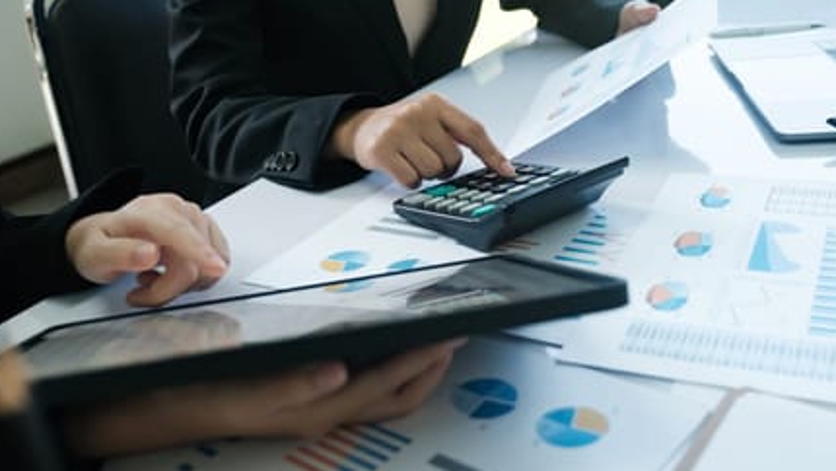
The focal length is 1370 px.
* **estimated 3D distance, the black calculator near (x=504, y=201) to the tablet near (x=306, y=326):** 219 mm
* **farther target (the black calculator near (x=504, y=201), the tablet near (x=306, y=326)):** the black calculator
